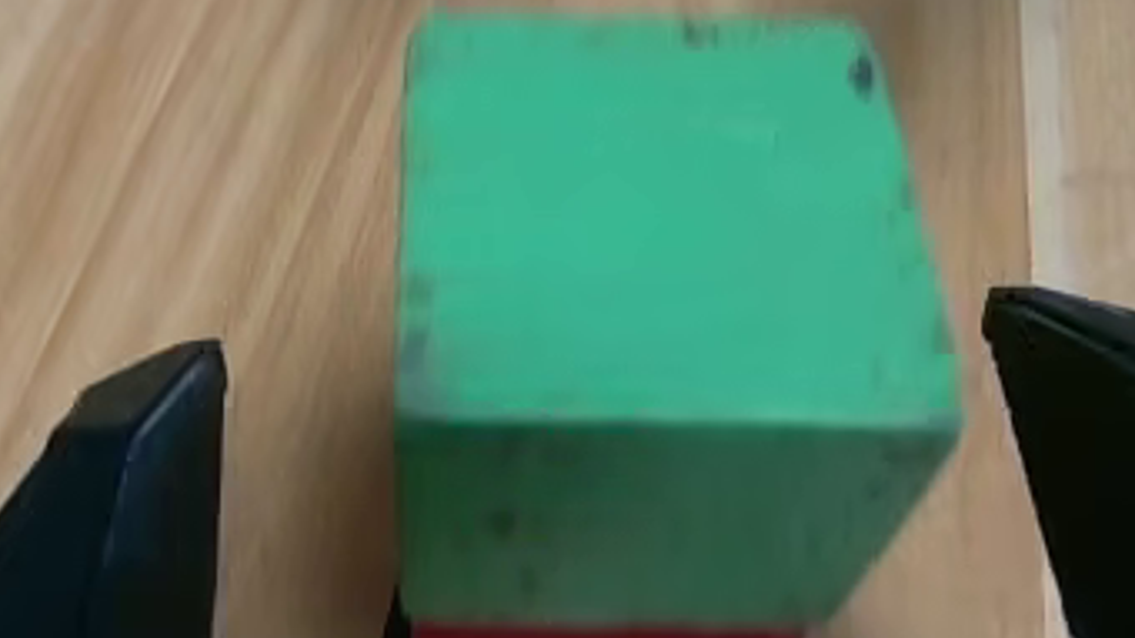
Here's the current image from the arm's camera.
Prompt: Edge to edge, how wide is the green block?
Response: Roughly 42 millimeters

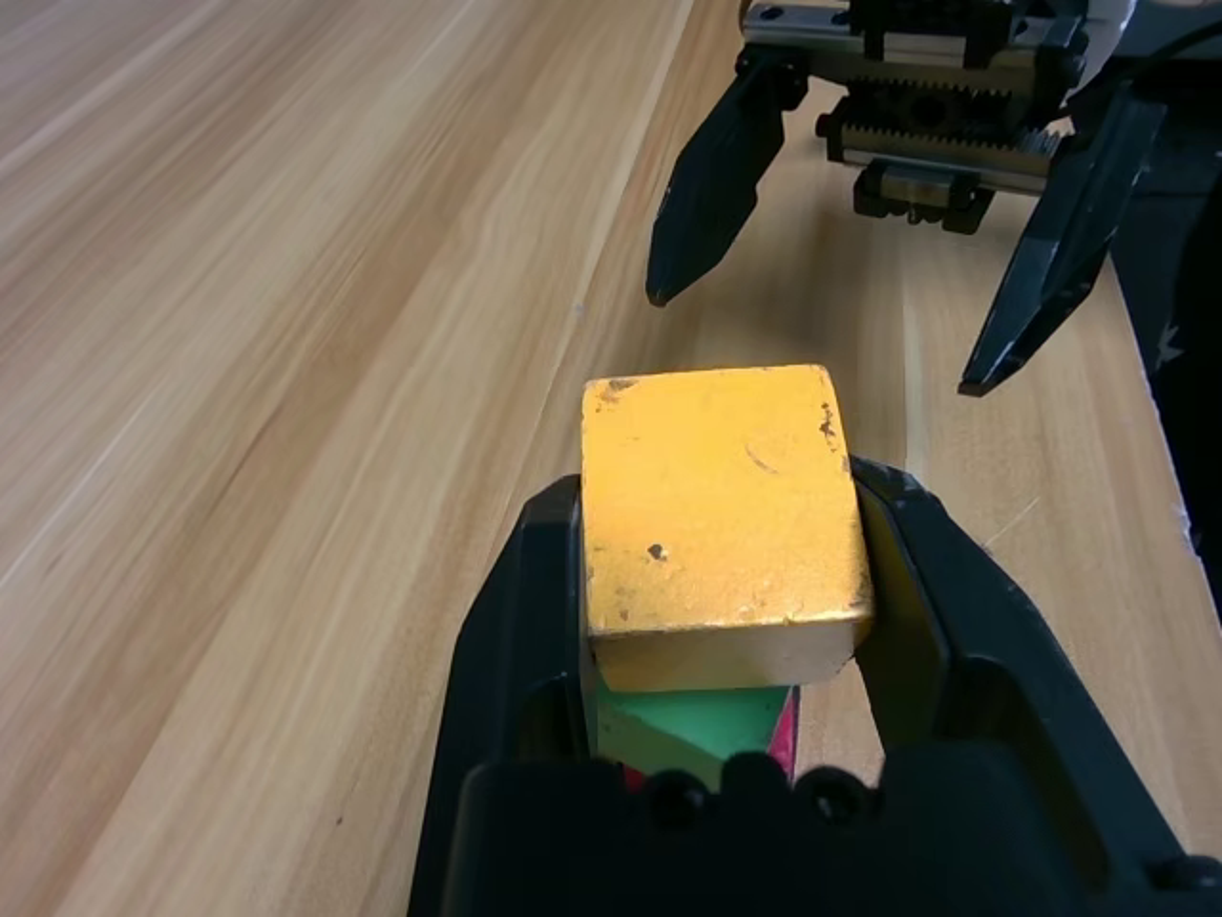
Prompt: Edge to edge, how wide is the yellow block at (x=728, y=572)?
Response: Roughly 38 millimeters

